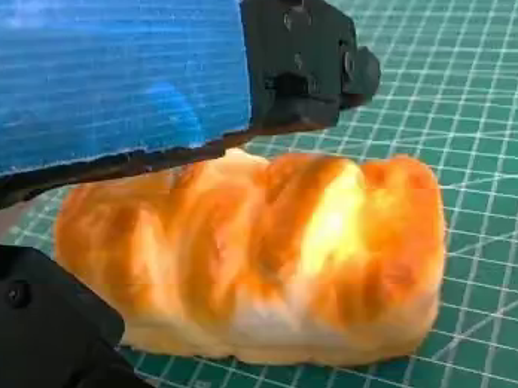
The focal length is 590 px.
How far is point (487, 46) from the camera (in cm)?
25.1
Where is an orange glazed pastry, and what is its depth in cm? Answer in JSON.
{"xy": [291, 257], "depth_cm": 14.2}
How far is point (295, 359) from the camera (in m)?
0.161
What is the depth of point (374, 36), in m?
0.275
